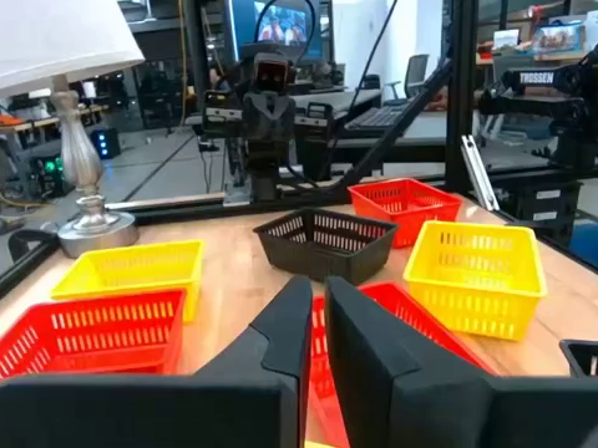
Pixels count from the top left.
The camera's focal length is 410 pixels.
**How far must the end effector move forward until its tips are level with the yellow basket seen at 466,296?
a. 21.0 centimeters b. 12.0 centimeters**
a.

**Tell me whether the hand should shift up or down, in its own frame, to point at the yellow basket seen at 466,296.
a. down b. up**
a.

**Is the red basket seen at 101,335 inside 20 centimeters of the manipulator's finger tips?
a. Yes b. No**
b.

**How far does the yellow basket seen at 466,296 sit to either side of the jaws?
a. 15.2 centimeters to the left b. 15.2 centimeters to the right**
b.

